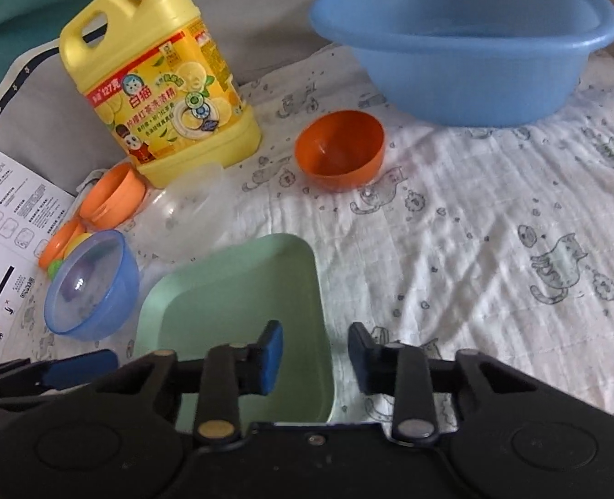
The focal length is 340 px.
Q: camera to the surface at (374, 155) distance pls
Use centimetres.
A: 23.2 centimeters
Q: Give me the range from the camera to the surface at (258, 188). Use centimetres.
A: 28.2 centimeters
Q: What's the distance between the surface at (374, 247) and the surface at (258, 188), in centimetres?
A: 12.2 centimeters
